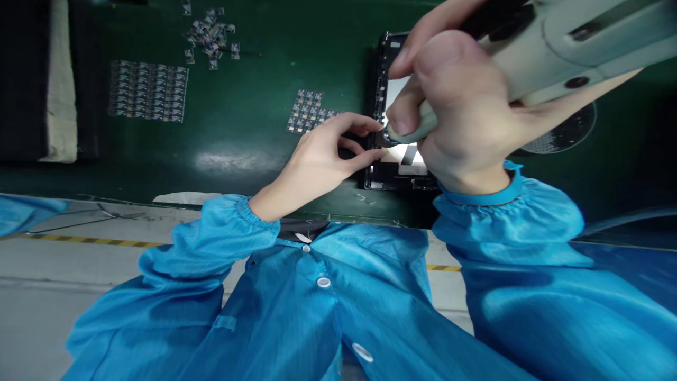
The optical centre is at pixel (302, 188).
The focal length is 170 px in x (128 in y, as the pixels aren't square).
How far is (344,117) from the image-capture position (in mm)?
166

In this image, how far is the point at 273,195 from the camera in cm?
17.8

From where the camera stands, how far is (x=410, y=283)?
31.8 cm

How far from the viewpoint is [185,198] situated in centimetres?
24.2

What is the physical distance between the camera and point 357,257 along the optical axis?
0.34 meters

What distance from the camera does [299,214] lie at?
245mm

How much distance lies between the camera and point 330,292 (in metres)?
0.23

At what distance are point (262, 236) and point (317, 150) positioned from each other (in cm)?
14.7

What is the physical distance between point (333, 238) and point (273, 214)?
0.23 meters

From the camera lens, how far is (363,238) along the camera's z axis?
1.251 ft

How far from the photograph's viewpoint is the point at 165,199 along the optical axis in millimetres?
242

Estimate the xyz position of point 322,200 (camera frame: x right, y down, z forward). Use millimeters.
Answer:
(29, 23, 243)

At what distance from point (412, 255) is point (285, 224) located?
0.30 m

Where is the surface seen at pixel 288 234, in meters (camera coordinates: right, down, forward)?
(-0.035, 0.145, 0.396)

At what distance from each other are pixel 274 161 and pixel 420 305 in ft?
1.09

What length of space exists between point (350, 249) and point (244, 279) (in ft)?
0.71

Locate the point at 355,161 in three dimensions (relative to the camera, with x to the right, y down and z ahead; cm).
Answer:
(5.8, -3.9, 18.3)

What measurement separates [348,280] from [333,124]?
0.32 meters
